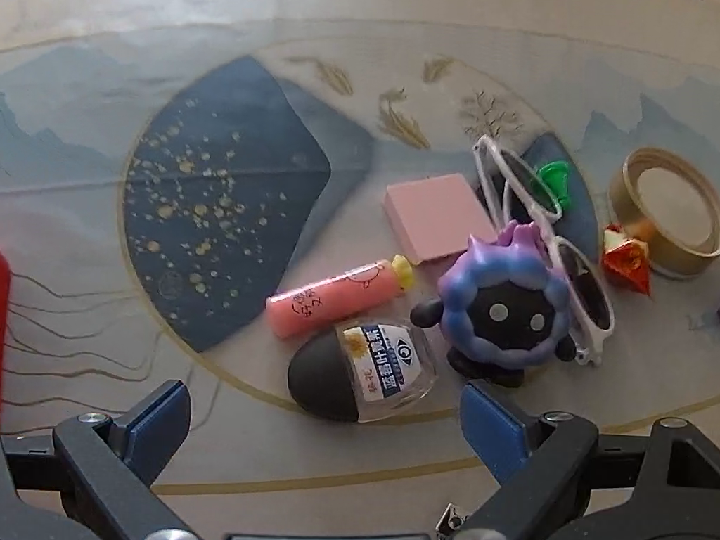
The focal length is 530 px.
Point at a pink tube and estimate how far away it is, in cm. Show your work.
Location: (336, 297)
Edge pixels: (268, 323), (414, 274)
Span in the image = √((414 − 268)² + (323 − 274)²) = 154 px
Real span ≈ 6.2 cm
Depth = focal length × real span / span in the image = 530 × 6.2 / 154 = 21.3 cm
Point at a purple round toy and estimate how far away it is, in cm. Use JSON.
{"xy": [501, 315], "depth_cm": 17.4}
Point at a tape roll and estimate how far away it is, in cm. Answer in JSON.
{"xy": [673, 216], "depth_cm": 23.7}
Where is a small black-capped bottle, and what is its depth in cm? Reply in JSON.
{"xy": [364, 371], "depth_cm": 18.5}
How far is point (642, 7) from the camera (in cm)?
42.6
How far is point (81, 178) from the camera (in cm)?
24.7
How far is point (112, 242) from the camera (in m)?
0.23
